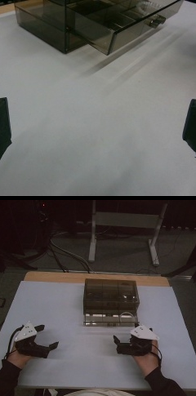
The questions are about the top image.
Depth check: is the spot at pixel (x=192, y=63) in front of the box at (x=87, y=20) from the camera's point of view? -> No.
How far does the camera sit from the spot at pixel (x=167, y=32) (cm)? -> Around 36.9 cm.
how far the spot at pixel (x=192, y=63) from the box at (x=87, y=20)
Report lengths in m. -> Around 0.183 m.
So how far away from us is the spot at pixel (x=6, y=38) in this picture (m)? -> Around 0.283 m.
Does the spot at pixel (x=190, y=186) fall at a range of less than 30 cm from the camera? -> Yes.
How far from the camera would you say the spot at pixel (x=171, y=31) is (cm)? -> Around 37.6 cm.
